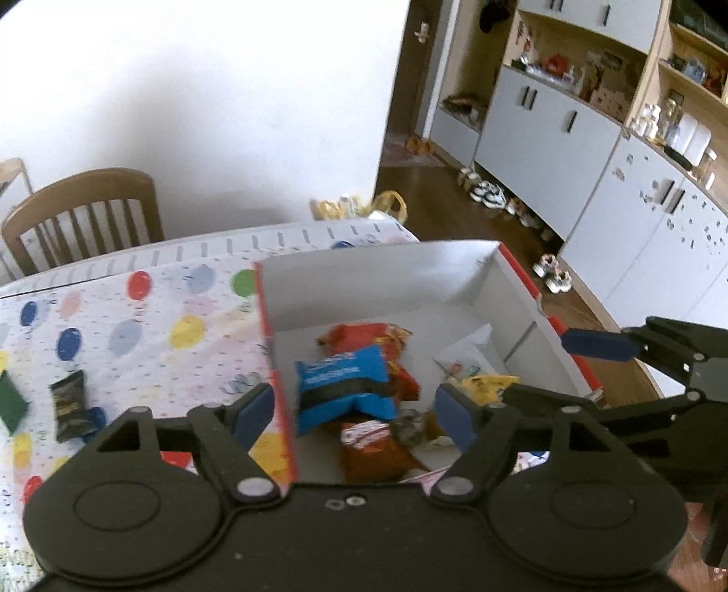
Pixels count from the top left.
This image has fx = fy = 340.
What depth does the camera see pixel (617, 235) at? 52.7 in from the camera.
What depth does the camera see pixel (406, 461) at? 10.0 in from the camera.
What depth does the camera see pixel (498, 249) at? 14.7 in from the camera.
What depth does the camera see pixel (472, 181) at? 85.7 in from the camera.
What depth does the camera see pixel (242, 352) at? 13.9 in from the camera.
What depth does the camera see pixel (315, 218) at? 50.7 in from the camera.
